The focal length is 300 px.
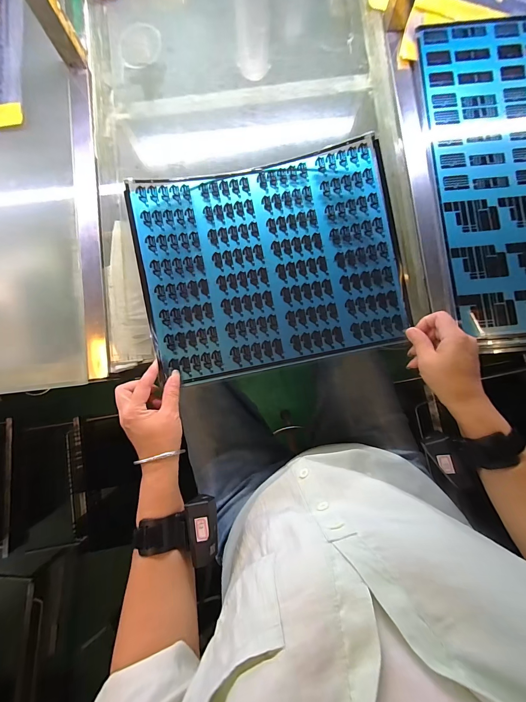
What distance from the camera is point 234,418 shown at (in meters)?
0.551

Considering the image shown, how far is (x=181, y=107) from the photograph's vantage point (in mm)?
458

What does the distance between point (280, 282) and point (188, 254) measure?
0.461ft

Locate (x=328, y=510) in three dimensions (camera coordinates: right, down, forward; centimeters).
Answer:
(6.8, 16.6, 30.9)

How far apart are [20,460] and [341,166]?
1.279 metres

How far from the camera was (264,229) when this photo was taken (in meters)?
0.438

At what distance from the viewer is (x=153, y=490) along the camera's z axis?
34.7 cm

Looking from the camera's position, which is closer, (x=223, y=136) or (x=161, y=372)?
(x=161, y=372)

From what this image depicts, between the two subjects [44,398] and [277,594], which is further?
[44,398]

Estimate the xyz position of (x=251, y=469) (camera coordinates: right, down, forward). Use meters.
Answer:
(-0.020, 0.204, 0.511)

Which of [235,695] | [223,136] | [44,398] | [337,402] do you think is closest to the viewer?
[235,695]

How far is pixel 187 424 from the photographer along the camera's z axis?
22.04 inches

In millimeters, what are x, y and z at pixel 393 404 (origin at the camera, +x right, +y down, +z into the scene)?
(232, 94, 527)

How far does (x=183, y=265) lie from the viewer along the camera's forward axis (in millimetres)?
430

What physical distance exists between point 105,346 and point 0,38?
517 mm

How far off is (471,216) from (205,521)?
1.792ft

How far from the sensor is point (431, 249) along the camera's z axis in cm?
43.7

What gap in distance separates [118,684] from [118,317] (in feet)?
1.292

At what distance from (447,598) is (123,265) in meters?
0.505

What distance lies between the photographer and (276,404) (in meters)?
1.144

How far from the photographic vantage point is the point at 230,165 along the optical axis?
1.470 ft

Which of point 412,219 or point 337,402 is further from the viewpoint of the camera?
point 337,402

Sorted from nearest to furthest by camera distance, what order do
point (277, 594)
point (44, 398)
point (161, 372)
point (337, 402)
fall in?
point (277, 594), point (161, 372), point (337, 402), point (44, 398)
